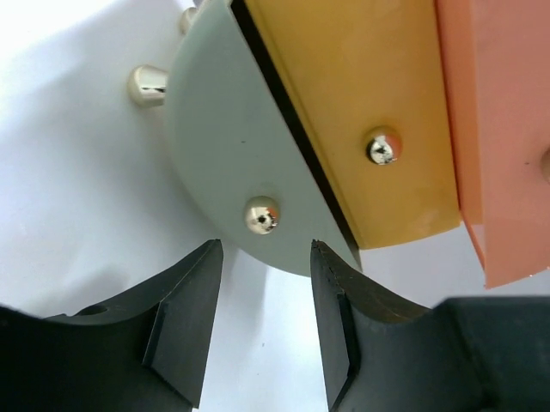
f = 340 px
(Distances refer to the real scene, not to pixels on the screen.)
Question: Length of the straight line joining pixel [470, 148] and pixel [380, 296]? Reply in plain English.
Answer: I get 13.0 centimetres.

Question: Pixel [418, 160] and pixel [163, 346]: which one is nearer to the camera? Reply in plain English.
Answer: Pixel [163, 346] is closer to the camera.

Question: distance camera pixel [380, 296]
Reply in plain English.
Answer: Depth: 8.3 centimetres.

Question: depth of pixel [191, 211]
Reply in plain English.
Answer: It's about 23.7 centimetres away.

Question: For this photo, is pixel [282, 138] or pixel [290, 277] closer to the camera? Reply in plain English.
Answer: It looks like pixel [282, 138] is nearer.

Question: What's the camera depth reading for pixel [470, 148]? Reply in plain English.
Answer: Around 17.5 centimetres.

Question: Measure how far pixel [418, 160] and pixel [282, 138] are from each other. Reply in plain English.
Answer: Looks like 7.5 centimetres.

